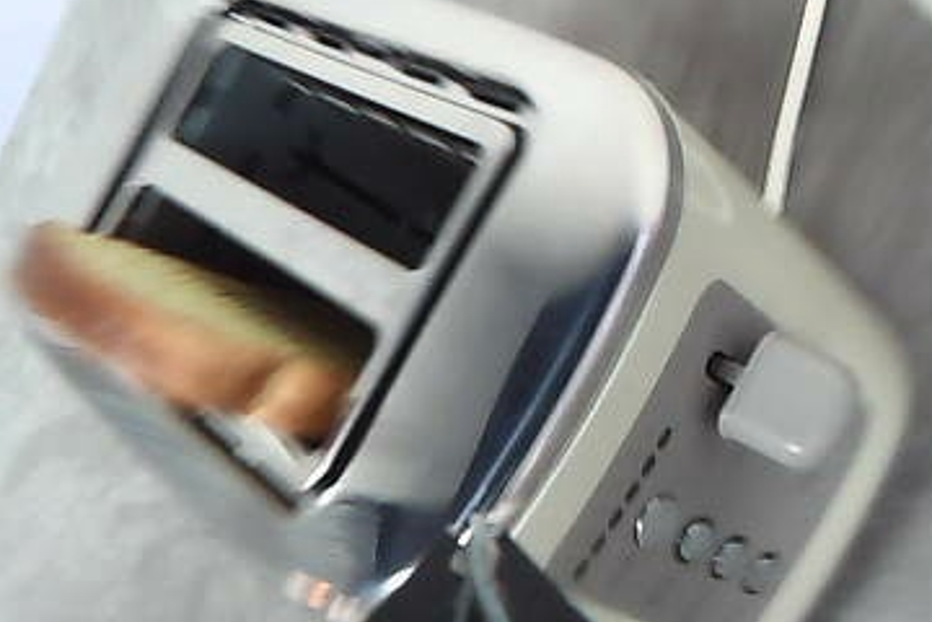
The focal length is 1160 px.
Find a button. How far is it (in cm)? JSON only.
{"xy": [788, 410], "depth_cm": 26.2}
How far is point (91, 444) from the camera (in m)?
0.67
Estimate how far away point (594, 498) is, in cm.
27.0
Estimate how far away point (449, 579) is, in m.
0.11
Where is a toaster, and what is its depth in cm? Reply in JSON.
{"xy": [620, 371], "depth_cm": 26.0}
